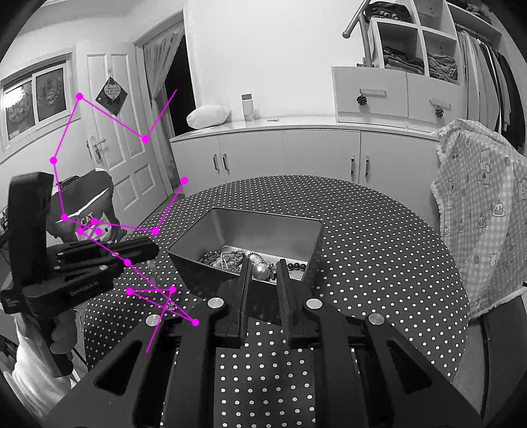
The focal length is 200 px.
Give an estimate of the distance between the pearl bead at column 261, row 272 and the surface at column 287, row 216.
Approx. 6.9 centimetres.
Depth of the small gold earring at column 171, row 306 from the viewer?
Approx. 20.7 centimetres.
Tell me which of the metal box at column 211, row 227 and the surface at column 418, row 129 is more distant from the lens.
The surface at column 418, row 129.
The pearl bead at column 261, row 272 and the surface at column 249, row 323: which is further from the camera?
The pearl bead at column 261, row 272.
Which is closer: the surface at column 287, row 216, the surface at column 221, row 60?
The surface at column 287, row 216.
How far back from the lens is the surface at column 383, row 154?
Approx. 77.9 centimetres.
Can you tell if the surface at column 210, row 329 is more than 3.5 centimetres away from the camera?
Yes.
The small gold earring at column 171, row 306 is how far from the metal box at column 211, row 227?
Approx. 11.5 centimetres.
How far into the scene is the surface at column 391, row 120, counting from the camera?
Approx. 76.1 centimetres.
